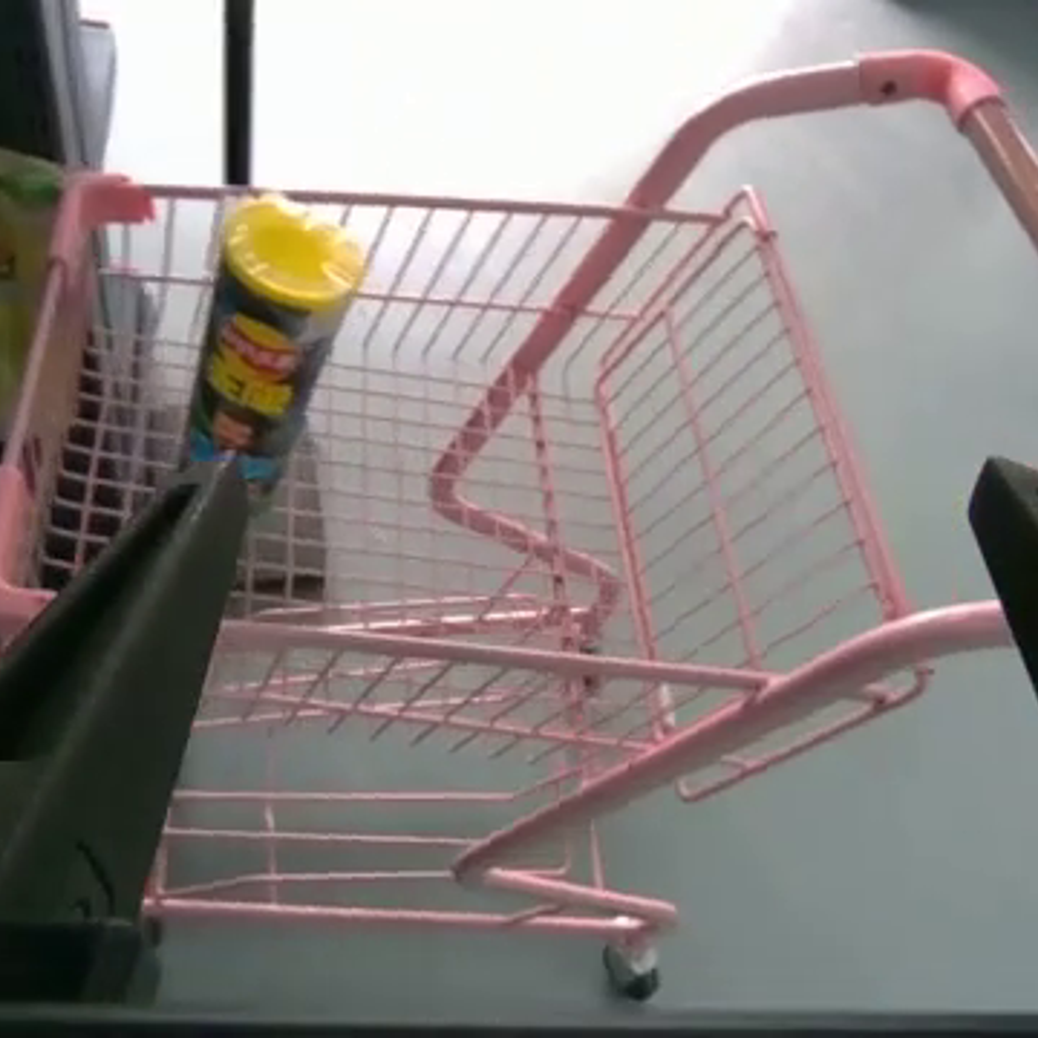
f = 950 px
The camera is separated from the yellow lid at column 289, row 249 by 46.5 cm.
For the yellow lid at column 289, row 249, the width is 6.7 cm.
